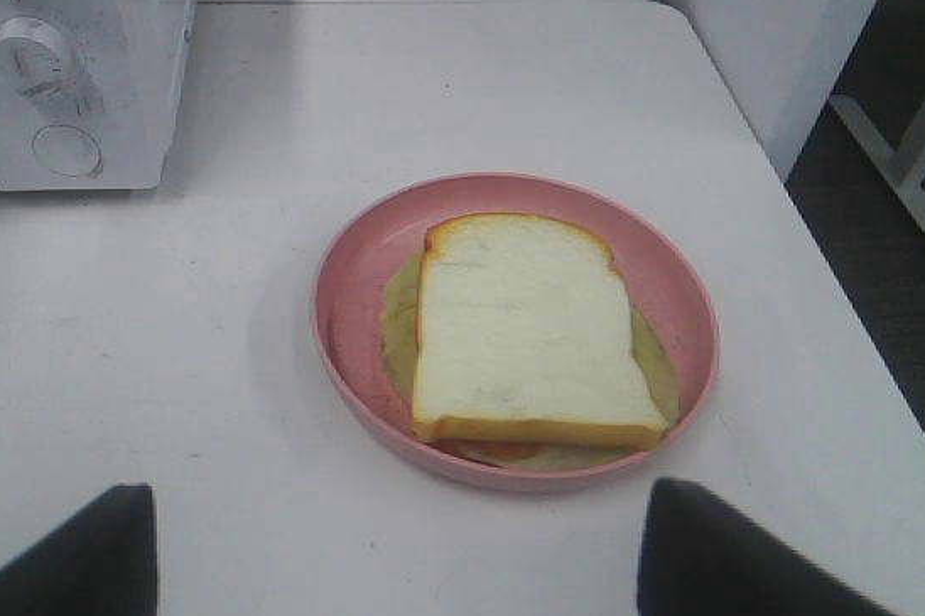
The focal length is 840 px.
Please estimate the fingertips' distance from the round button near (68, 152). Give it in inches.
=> 16.8 in in a straight line.
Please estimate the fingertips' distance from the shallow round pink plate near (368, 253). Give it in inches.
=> 14.5 in in a straight line.
